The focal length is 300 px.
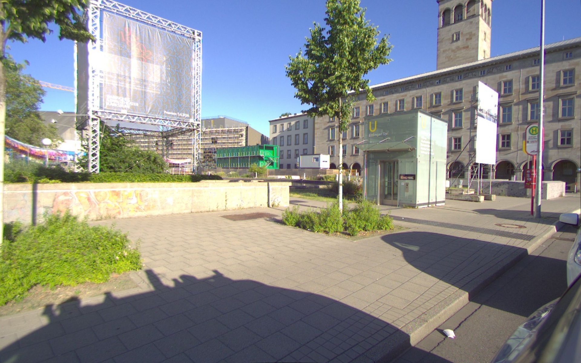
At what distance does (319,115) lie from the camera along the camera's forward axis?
8.73 meters

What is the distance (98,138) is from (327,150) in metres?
63.3

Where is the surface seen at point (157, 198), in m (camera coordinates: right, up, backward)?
(-3.76, -0.57, -8.76)

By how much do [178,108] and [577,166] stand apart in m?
56.4

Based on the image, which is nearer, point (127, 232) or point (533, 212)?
point (127, 232)

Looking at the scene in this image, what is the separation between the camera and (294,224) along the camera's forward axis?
7.95 m

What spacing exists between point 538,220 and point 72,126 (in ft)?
71.1

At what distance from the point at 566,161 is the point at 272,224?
56.6 meters

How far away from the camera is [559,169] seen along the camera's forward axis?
45662 millimetres

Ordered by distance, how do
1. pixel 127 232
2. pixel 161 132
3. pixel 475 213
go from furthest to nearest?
pixel 161 132, pixel 475 213, pixel 127 232

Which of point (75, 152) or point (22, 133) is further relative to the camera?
point (22, 133)

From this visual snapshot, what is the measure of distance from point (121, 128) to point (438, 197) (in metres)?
16.7

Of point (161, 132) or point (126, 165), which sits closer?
point (126, 165)

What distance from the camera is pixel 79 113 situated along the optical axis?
15868 millimetres

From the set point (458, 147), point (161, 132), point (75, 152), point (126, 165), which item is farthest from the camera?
point (458, 147)

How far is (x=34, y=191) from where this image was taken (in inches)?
272

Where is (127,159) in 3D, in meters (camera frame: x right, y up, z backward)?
(-7.68, 0.88, -14.55)

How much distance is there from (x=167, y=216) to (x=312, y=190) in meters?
13.4

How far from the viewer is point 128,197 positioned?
27.0 feet

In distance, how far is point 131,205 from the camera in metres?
8.30

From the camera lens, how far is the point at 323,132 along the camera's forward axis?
250 ft

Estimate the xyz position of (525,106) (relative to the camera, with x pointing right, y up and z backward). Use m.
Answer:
(36.58, 10.57, -45.95)

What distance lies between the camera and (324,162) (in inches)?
2489
